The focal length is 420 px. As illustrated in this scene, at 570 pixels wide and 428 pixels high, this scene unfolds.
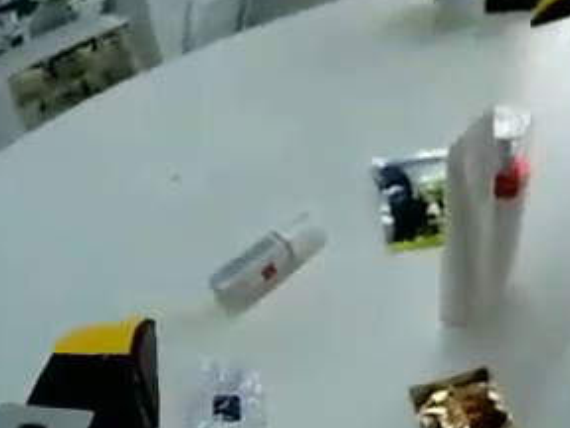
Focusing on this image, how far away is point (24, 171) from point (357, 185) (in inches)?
25.85

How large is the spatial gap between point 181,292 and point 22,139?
0.741 m

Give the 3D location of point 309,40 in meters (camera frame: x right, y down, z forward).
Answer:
(0.052, -0.431, 0.990)

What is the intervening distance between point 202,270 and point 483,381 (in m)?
0.284

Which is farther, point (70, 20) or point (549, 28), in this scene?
point (70, 20)

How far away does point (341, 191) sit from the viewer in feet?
1.586

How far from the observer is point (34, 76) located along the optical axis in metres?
3.580

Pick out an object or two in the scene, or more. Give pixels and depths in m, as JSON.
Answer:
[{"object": "upright tall white tube", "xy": [474, 218], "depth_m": 0.215}, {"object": "white cap", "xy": [303, 236], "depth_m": 0.409}]

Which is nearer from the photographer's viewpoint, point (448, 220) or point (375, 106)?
point (448, 220)

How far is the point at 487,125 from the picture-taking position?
206 mm

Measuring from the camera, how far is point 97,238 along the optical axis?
0.506 metres

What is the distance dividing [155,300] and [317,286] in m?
0.166

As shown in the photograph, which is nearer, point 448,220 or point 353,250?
point 448,220

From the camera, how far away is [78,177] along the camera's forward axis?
0.649 m

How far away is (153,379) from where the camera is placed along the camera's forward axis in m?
0.102

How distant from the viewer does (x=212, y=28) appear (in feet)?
4.044

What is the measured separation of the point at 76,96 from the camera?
3508 millimetres

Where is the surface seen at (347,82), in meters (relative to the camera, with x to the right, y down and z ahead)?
(0.110, -0.238, 0.729)
